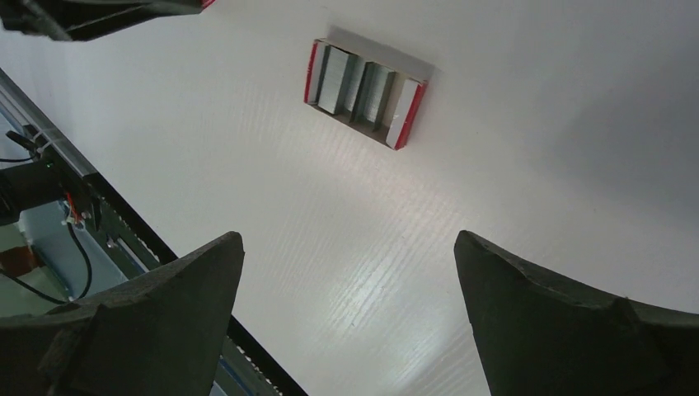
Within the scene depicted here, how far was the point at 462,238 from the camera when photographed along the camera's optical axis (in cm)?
14.0

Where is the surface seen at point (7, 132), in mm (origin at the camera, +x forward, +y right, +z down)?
(583, -572, -109)

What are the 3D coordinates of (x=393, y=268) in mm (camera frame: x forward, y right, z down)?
(234, 27, 46)

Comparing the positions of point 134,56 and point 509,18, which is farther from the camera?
point 134,56

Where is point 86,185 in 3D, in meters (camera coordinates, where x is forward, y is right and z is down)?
(0.488, -0.370, -0.018)

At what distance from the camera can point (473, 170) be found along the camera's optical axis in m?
0.181

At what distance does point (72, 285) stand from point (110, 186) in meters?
0.444

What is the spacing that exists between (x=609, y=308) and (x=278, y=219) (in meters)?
0.241

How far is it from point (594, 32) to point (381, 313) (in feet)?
0.666

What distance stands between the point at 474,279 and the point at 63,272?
93.3cm

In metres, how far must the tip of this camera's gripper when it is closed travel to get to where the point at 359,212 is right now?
0.085

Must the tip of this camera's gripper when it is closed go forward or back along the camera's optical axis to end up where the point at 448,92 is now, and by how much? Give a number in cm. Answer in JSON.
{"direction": "forward", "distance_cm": 2.5}

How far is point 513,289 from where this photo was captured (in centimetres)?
9.6

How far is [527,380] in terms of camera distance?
0.089m

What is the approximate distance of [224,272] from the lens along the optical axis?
12.5 centimetres

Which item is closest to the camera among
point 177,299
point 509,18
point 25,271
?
point 177,299

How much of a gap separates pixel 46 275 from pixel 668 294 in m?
1.134

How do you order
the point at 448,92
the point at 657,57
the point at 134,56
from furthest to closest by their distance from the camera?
the point at 134,56 > the point at 448,92 > the point at 657,57

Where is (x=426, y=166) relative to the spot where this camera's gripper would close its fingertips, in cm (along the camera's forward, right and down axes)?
(4.5, 4.2, -3.5)

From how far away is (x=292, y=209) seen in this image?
270 millimetres

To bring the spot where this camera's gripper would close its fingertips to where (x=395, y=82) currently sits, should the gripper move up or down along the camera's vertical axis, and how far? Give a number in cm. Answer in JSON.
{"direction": "up", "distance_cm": 7.7}

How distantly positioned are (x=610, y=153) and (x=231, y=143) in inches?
9.79

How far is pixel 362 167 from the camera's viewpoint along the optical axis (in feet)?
0.721

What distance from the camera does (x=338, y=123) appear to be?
0.716 ft

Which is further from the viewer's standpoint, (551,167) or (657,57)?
(551,167)

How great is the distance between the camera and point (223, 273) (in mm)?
125

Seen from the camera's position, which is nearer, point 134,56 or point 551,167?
point 551,167
